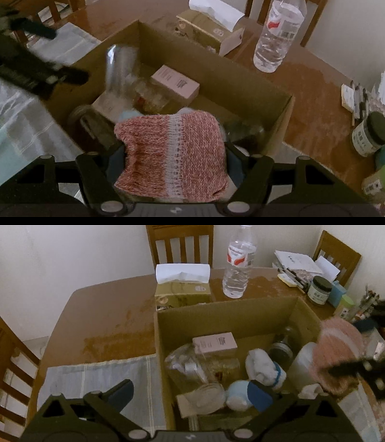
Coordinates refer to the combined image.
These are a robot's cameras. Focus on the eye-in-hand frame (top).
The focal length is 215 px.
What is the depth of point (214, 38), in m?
0.42
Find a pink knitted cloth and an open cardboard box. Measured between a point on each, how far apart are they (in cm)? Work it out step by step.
Pink knitted cloth: at (174, 151), depth: about 11.7 cm
Open cardboard box: at (229, 75), depth: about 31.3 cm
Difference in the image plane: about 10.1 cm
Depth difference = 31.3 - 11.7 = 19.6 cm
Straight-line distance = sqrt(difference in the image plane^2 + depth difference^2) = sqrt(10.1^2 + 19.6^2) = 22.0 cm
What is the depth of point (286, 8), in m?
0.32
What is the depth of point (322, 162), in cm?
30.9
